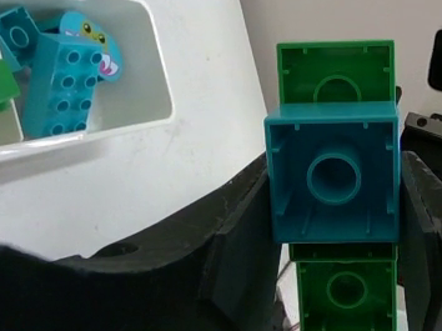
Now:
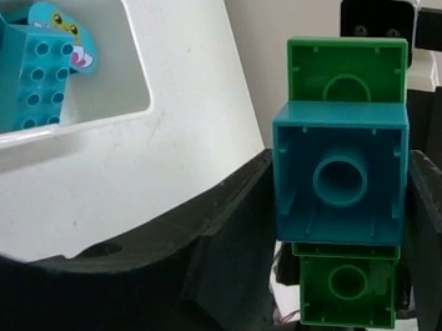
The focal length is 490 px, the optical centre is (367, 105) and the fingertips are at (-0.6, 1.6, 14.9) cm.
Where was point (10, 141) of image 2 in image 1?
[40, 147]
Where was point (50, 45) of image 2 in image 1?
[80, 54]
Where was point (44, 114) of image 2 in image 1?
[72, 120]
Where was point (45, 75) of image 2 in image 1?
[75, 83]
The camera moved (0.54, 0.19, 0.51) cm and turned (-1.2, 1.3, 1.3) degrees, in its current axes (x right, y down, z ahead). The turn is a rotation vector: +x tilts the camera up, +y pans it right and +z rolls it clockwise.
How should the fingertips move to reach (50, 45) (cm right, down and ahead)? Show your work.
Same point in image 1: (80, 54)
Lens distortion: small, but there's too little parallax to triangulate reliably
Depth by eye ≈ 29.0 cm
Right of the camera ≈ -19.0 cm
Down from the camera ≈ -3.6 cm
From the fingertips = (right, down, depth) - fingertips = (-19.0, -3.6, 29.0) - (-0.6, 1.6, 14.9) = (-18.4, -5.2, 14.1) cm
Between the fingers? no
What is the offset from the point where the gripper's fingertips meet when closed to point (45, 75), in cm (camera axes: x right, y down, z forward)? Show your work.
Same point in image 1: (75, 83)
Lens distortion: small, but there's too little parallax to triangulate reliably
Depth by eye ≈ 29.5 cm
Right of the camera ≈ -19.6 cm
Down from the camera ≈ -1.8 cm
From the fingertips = (right, down, depth) - fingertips = (-19.6, -1.8, 29.5) - (-0.6, 1.6, 14.9) = (-19.0, -3.4, 14.6) cm
Between the fingers? no
